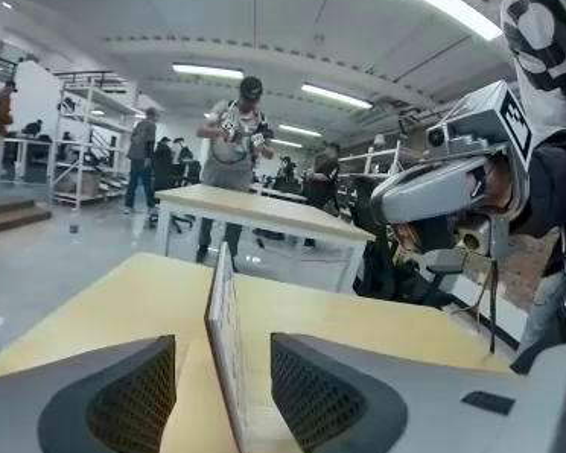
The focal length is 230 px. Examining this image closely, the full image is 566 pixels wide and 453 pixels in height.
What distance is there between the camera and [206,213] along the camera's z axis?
92.0cm

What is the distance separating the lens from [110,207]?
299.4cm

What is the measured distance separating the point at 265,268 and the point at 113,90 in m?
5.619

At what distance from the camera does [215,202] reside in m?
0.922

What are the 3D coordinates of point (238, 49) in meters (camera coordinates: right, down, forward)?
(-0.544, -2.665, 2.913)

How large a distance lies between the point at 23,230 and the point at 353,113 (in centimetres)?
601.8

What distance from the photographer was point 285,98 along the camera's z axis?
4.859 m

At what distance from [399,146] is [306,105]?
2.353 meters

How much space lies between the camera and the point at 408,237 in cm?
22.3

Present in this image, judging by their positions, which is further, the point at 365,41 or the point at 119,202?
the point at 119,202

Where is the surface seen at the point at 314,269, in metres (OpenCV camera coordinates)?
(0.368, 0.502, 2.707)

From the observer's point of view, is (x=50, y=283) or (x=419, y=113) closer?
(x=50, y=283)

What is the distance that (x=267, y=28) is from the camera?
8.006ft

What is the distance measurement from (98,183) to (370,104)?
4581 millimetres

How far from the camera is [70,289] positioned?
1026mm

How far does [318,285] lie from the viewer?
2305mm

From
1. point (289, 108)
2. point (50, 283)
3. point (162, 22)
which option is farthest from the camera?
point (289, 108)
